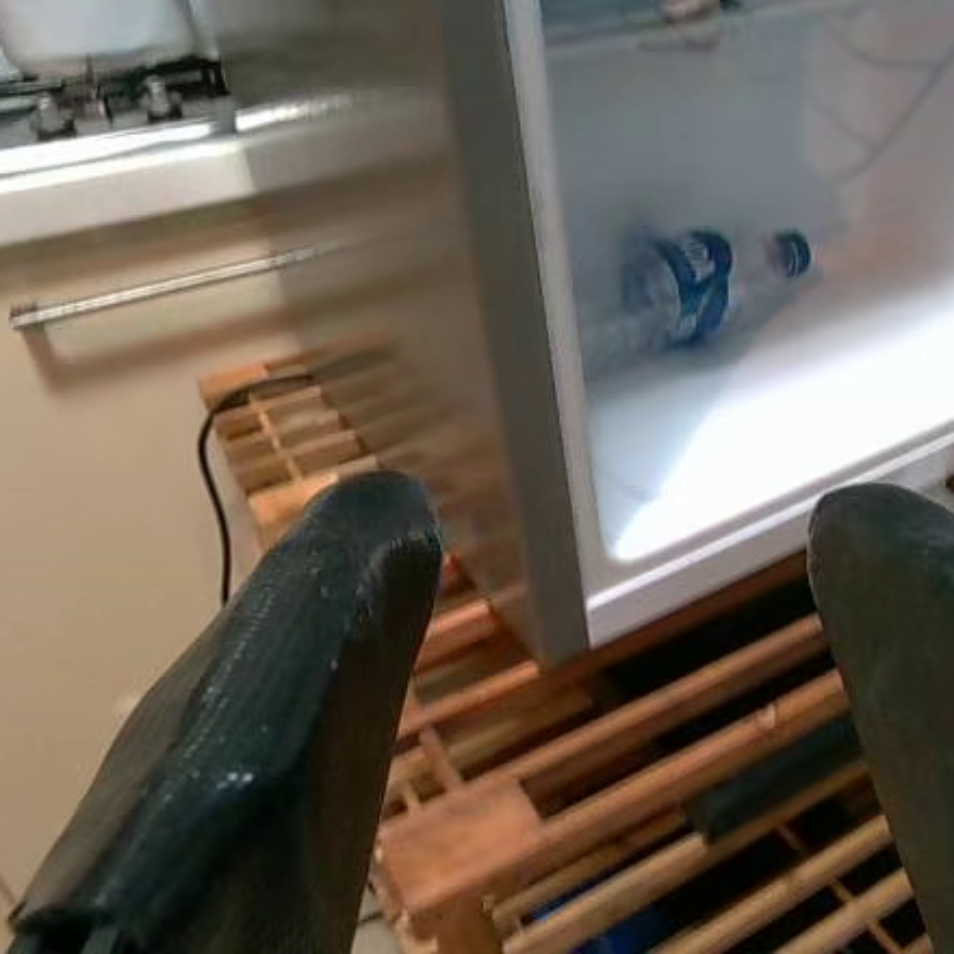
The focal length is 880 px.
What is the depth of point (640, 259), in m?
0.527
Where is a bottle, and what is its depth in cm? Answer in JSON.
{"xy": [688, 293], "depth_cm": 51.1}
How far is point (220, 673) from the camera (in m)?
0.063
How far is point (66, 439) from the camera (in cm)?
65.4
